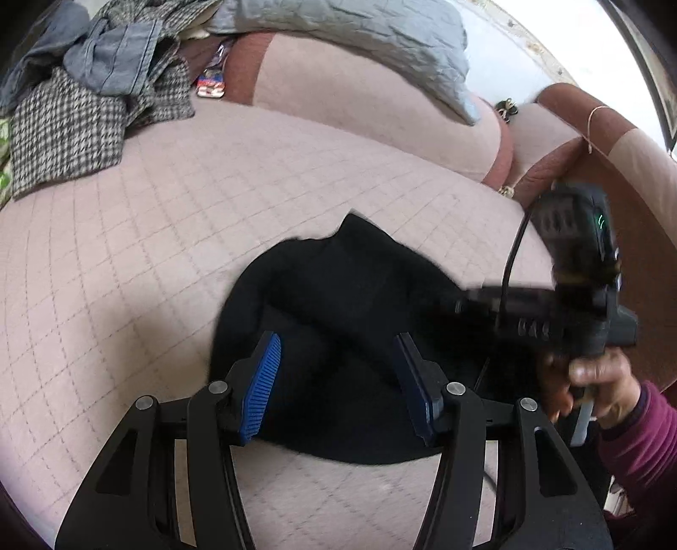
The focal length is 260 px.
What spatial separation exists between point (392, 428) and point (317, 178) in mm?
303

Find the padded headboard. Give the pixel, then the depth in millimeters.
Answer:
[360, 110], 487 millimeters

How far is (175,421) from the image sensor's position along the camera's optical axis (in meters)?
0.06

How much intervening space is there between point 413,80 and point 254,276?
0.56 m

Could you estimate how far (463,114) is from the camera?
474 mm

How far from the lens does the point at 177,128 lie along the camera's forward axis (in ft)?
1.01

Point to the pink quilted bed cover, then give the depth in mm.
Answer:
[169, 237], 199 mm

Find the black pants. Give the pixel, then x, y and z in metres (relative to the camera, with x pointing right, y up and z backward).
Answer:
(339,322), at (0.003, -0.033, -0.193)

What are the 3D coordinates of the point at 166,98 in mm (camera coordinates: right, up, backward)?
(-314, 332, -318)

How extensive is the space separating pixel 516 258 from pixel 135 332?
0.57 metres

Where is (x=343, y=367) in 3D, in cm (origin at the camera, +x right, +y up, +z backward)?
(0.5, -6.4, -17.8)

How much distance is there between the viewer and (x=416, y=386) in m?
0.08

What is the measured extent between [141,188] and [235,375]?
10.42 inches

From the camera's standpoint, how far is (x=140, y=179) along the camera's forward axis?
0.740ft

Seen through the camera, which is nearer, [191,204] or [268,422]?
[268,422]

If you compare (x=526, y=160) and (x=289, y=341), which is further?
(x=526, y=160)

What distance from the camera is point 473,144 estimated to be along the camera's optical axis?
53.9 cm

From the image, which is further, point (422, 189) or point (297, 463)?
point (422, 189)

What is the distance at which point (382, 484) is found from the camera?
135mm

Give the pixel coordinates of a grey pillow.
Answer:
(381, 47)

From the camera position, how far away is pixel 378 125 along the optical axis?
0.51 m
